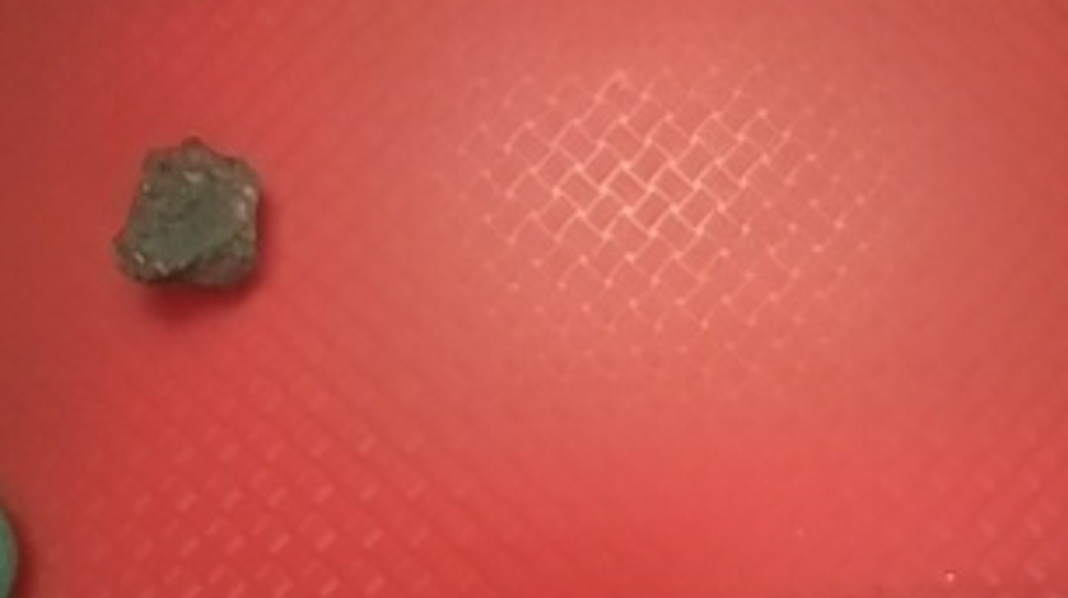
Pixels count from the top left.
I'm about to grab the rock seen at [197, 215]. How wide is it? -> Approximately 3.1cm.
What's the distance to the rock seen at [197, 215] from the camera position? -> Roughly 27.0cm.
